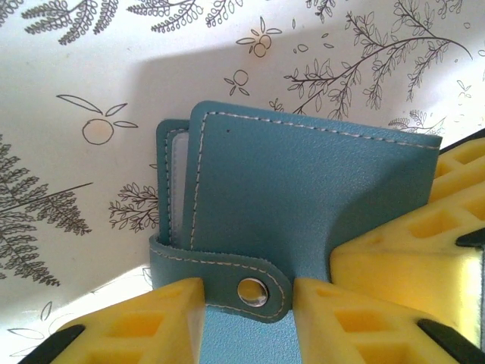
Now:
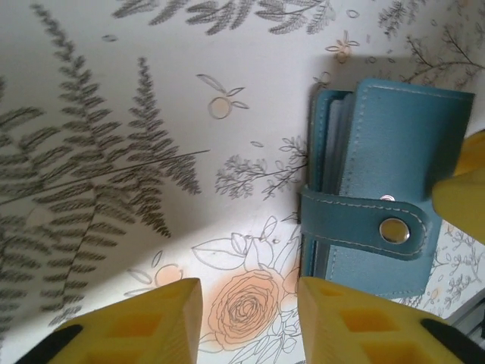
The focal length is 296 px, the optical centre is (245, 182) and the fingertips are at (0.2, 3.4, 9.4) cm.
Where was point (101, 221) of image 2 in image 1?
out of view
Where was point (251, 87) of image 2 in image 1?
[136, 102]
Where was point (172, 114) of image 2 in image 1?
[30, 148]
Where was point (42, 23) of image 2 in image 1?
out of view
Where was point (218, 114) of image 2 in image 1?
[97, 139]
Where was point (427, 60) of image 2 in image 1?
[376, 40]
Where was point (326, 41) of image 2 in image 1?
[236, 32]
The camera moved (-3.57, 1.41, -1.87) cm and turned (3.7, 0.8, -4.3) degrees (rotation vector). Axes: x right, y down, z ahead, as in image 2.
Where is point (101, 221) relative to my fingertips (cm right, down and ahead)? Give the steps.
Match in image 1: out of view, so can't triangulate
Depth ≈ 9.7 cm
Right of the camera = (x − centre x) × depth / focal length = (101 − 245) × 9.7 / 296 = -4.7 cm
Down from the camera = (y − centre y) × depth / focal length = (221 − 182) × 9.7 / 296 = 1.3 cm
From the fingertips = (right, down, depth) − fingertips = (-4.7, 1.3, 9.7) − (0.2, 3.4, 9.4) = (-4.9, -2.1, 0.3) cm
Between the fingers? no
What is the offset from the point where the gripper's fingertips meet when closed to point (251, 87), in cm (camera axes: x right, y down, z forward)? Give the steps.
Match in image 1: (136, 102)
Lens distortion: small
Corrected for the turn = (136, 102) rotated by (-3.7, -0.8, 4.3) degrees = (139, 114)
Disparity in x = 139 − 251 = -112 px
Pixels from centre = 139 − 245 = -106 px
Depth = (focal length × move right − pixels from centre × move ahead) / disparity = (296 × (-3.57) − (-106) × (-1.87)) / (-112) = (-1056.72 − 198.22) / (-112) = -1254.94 / (-112) = 11.2 cm
Right of the camera = (x − centre x) × depth / focal length = (251 − 245) × 11.2 / 296 = 0.2 cm
Down from the camera = (y − centre y) × depth / focal length = (87 − 182) × 11.2 / 296 = -3.6 cm
From the fingertips = (right, down, depth) − fingertips = (0.2, -3.6, 11.2) − (0.2, 3.4, 9.4) = (0.0, -7.0, 1.8) cm
Between the fingers? no
